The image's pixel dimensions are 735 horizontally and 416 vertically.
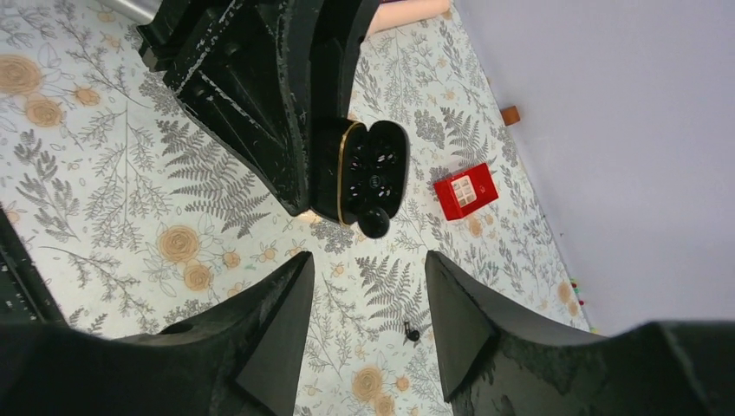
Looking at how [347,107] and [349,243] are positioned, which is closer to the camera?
[347,107]

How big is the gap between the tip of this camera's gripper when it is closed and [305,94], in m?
0.075

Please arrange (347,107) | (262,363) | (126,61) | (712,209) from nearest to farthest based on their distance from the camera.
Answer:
(262,363)
(347,107)
(126,61)
(712,209)

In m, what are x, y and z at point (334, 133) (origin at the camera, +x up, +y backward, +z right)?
(0.035, -0.170, -0.016)

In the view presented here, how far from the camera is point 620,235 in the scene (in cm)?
65.5

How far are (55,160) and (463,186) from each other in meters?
0.527

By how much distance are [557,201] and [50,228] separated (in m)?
0.756

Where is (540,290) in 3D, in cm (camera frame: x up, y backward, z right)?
(-14.5, -69.0, 31.3)

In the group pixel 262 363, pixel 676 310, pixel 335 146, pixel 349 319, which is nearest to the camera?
pixel 262 363

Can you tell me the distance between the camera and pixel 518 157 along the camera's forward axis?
0.714 meters

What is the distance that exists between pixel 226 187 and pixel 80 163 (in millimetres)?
139

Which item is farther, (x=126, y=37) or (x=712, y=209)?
(x=712, y=209)

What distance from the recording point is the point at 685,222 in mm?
570

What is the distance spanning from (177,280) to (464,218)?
1.399ft

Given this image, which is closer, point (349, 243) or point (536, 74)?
point (349, 243)

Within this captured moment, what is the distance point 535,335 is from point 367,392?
47.2 cm

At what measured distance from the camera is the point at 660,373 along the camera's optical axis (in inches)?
1.29

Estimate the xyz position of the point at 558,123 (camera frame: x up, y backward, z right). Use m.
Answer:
(0.156, -0.655, 0.330)

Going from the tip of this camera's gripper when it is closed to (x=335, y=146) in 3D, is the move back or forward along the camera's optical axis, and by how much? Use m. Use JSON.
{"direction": "forward", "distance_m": 0.019}

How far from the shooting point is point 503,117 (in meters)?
0.707

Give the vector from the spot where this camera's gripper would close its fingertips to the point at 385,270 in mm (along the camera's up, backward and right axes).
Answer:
(-64, -377, 21)

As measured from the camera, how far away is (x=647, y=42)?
51.4cm

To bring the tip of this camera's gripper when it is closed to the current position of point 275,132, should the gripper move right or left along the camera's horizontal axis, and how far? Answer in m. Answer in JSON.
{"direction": "left", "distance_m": 0.043}

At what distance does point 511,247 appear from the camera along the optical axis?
26.24 inches

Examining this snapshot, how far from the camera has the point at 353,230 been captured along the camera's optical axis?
1.673 feet

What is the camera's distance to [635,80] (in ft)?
1.777

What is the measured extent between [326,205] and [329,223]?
310mm
